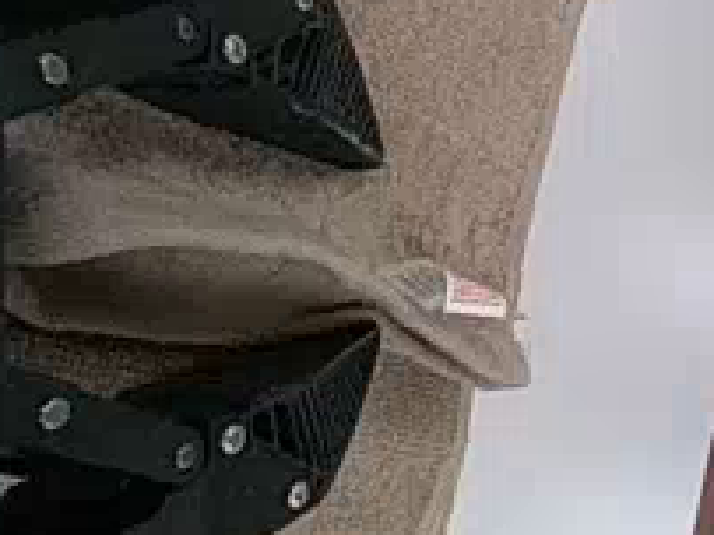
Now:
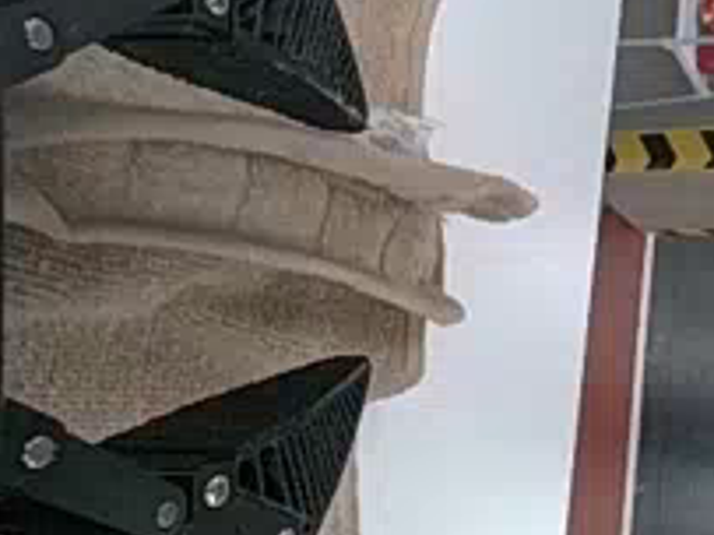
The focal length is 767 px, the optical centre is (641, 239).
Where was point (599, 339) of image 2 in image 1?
hidden
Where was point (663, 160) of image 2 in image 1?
out of view
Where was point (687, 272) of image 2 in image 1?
out of view
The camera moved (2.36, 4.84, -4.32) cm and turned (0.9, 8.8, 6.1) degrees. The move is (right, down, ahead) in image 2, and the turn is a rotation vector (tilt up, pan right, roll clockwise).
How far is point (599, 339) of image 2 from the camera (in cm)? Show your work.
Same point in image 1: hidden, so can't triangulate
Depth by eye ≈ 278.1 cm
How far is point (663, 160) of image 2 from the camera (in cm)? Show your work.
Same point in image 1: out of view, so can't triangulate
Depth by eye ≈ 228.5 cm
